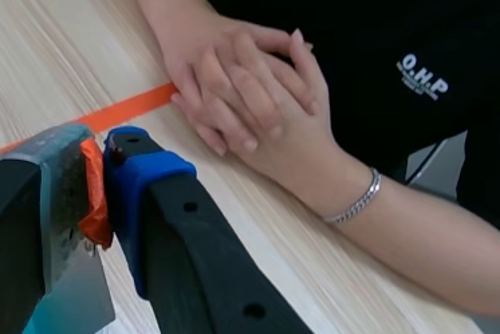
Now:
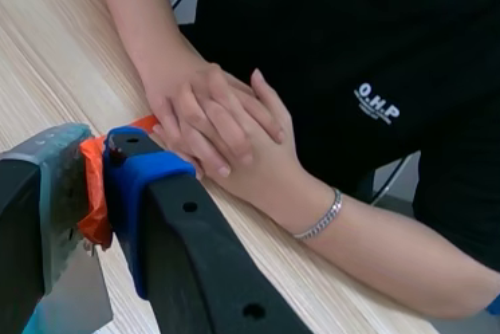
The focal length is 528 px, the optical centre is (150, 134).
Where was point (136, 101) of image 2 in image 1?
[153, 67]
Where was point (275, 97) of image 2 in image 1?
[311, 62]
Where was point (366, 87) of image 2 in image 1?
[411, 59]
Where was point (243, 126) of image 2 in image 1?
[272, 95]
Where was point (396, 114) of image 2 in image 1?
[443, 89]
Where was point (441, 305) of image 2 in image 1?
[486, 300]
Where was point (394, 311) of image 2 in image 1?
[432, 306]
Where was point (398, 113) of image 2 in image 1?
[446, 88]
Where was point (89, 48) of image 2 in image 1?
[103, 9]
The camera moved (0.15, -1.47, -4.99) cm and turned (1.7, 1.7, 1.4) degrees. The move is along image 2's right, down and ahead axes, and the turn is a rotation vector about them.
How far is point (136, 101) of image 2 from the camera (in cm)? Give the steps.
Match in image 1: (153, 67)
Lens distortion: small
With the camera's turn undone = (153, 67) rotated by (-1.7, -1.7, -1.4) degrees = (136, 83)
Disparity in y = 83 - 101 = -18 px
Pixels from centre = 83 - 134 = -51 px
Depth = (focal length · move down - pixels from centre · move ahead) / disparity = (528 · (-1.47) - (-51) · (-4.99)) / (-18) = (-776.16 - 254.49) / (-18) = -1030.65 / (-18) = 57.3 cm
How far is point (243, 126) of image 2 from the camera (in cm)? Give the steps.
Match in image 1: (272, 95)
Lens distortion: small
With the camera's turn undone = (272, 95) rotated by (-1.7, -1.7, -1.4) degrees = (255, 108)
Disparity in y = 108 - 126 = -18 px
Pixels from centre = 108 - 134 = -26 px
Depth = (focal length · move down - pixels from centre · move ahead) / disparity = (528 · (-1.47) - (-26) · (-4.99)) / (-18) = (-776.16 - 129.74) / (-18) = -905.9 / (-18) = 50.3 cm
